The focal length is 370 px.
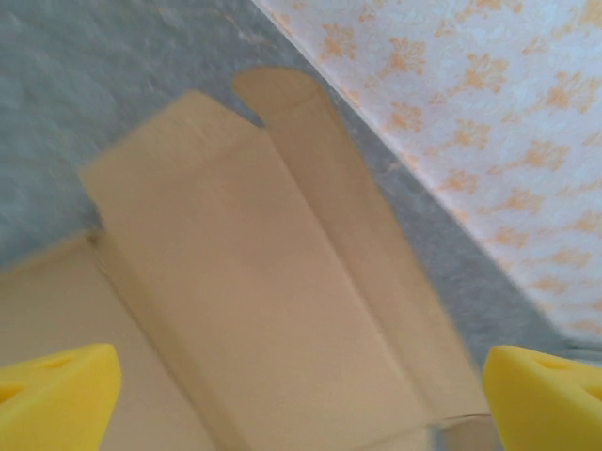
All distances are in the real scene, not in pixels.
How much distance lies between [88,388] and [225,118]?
0.706 ft

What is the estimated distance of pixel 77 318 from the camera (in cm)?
32.7

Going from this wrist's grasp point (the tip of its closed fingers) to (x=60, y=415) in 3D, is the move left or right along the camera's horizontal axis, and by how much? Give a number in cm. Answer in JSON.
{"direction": "left", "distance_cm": 4.8}

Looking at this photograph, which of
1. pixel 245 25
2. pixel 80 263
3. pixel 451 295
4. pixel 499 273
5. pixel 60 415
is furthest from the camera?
pixel 499 273

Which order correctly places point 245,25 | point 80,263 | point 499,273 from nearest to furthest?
point 80,263 → point 245,25 → point 499,273

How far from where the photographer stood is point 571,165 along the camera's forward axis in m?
0.474

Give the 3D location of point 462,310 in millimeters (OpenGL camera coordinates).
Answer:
(266, -135, -590)

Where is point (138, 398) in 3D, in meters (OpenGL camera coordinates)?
(-0.146, -0.160, -0.341)

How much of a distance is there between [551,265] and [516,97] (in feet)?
1.119

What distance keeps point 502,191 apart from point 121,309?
540 mm

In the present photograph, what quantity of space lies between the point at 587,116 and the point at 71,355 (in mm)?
532

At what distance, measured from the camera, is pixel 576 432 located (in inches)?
2.53

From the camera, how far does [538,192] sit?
530mm

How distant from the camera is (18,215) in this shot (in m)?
0.317

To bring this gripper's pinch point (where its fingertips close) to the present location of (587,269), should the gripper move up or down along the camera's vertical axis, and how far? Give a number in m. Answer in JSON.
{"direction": "down", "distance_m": 0.036}

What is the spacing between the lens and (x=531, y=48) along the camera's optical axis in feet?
1.288

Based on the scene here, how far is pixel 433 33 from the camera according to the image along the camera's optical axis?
0.429m

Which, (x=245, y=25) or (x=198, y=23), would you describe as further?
(x=245, y=25)

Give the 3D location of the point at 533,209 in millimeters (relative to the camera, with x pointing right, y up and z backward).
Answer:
(361, 26, -558)

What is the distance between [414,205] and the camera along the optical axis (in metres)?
0.574

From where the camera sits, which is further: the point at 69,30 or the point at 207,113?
the point at 69,30

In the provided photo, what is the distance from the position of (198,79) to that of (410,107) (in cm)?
29.1

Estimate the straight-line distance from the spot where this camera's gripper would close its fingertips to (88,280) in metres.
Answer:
0.310

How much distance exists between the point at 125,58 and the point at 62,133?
0.106 m

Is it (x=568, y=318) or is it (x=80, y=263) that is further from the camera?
(x=568, y=318)

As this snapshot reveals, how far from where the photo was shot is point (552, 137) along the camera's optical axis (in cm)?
45.7

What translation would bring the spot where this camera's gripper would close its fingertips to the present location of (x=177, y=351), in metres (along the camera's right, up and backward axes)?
(-0.115, -0.085, -0.257)
